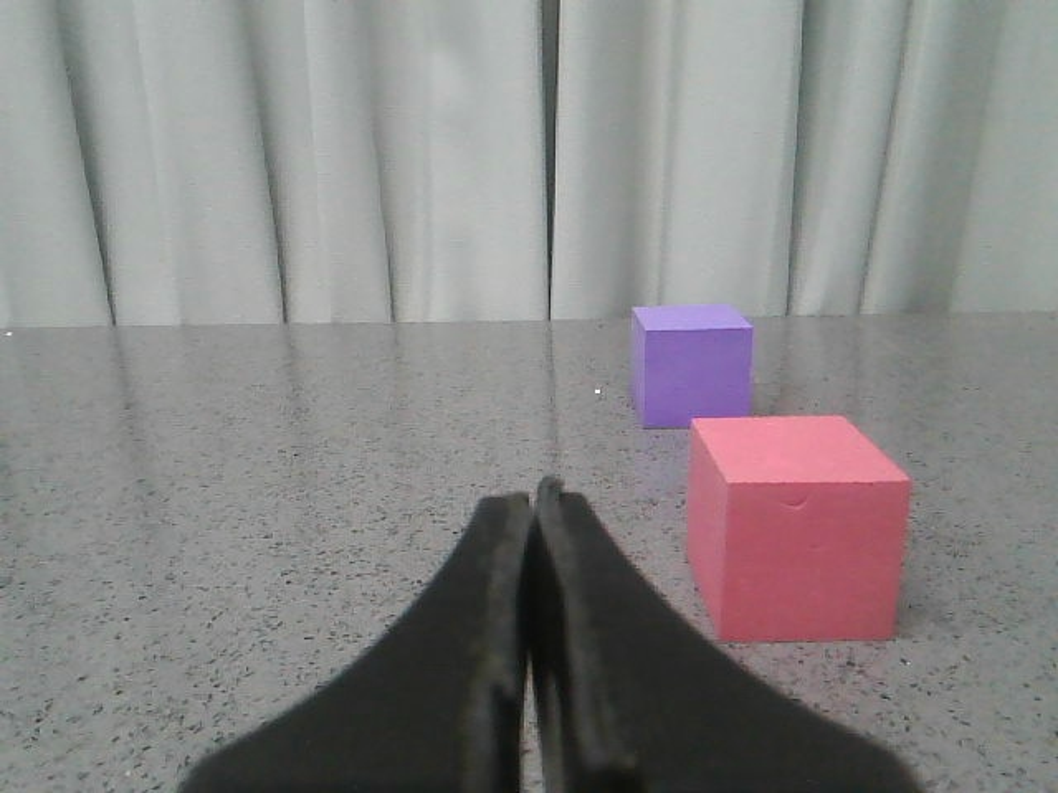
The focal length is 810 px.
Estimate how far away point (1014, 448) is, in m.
0.432
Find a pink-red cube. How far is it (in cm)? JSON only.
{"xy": [795, 522], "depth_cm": 26.7}
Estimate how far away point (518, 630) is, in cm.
8.6
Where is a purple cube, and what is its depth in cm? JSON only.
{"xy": [691, 364], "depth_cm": 45.9}
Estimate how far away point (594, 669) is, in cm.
7.2
